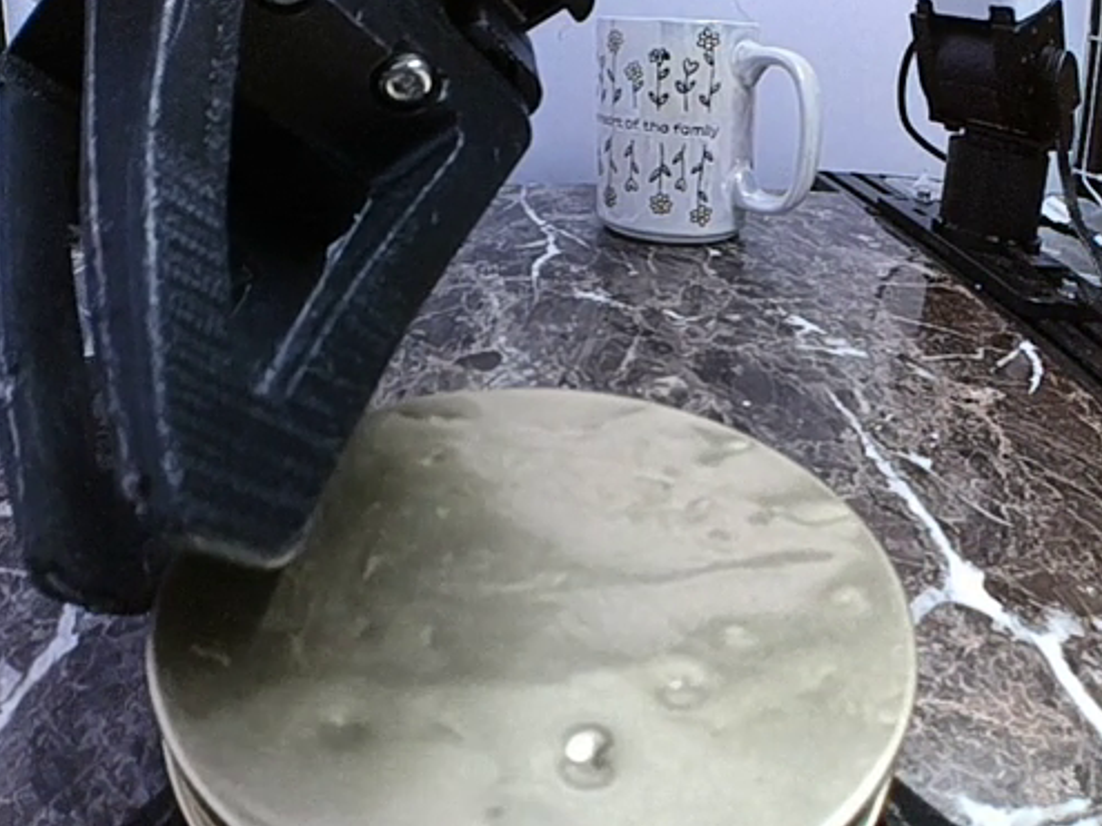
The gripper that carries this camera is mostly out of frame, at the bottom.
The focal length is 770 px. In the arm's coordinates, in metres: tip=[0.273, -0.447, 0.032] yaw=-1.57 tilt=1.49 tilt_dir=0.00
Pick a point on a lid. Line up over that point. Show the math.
Lid: pixel (577, 666)
Spot straight below the gripper: (528, 807)
Error right in the image ~ 0.005 m
Error up in the image ~ -0.006 m (measured parallel to the ground, though from here the point appears above the landing spot)
Image right, in the arm's axes = (cos(yaw), sin(yaw)) = (cos(-1.57), sin(-1.57)) = (0.001, -1.000)
Image up, in the arm's axes = (-sin(yaw), cos(yaw)) = (1.000, 0.001)
Move = error right * image right + error up * image up = 0.005 * (0.001, -1.000) + (-0.006) * (1.000, 0.001) = (-0.006, -0.005) m
Target = tip + move = (0.273, -0.447) + (-0.006, -0.005) = (0.267, -0.452) m
Distance to move = sqrt((-0.006)**2 + (-0.005)**2) = 0.008 m
Lined up already (within 0.02 m)? 0.008 < 0.02, so yes
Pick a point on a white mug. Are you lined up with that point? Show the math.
White mug: pixel (675, 76)
Spot straight below the gripper: (528, 807)
Error right in the image ~ 0.081 m
Error up in the image ~ 0.324 m
Image right, in the arm's axes = (cos(yaw), sin(yaw)) = (cos(-1.57), sin(-1.57)) = (0.001, -1.000)
Image up, in the arm's axes = (-sin(yaw), cos(yaw)) = (1.000, 0.001)
Move = error right * image right + error up * image up = 0.081 * (0.001, -1.000) + 0.324 * (1.000, 0.001) = (0.324, -0.081) m
Target = tip + move = (0.273, -0.447) + (0.324, -0.081) = (0.597, -0.528) m
Distance to move = sqrt(0.324**2 + (-0.081)**2) = 0.334 m
Lined up (within 0.02 m)? 0.334 >= 0.02, so no
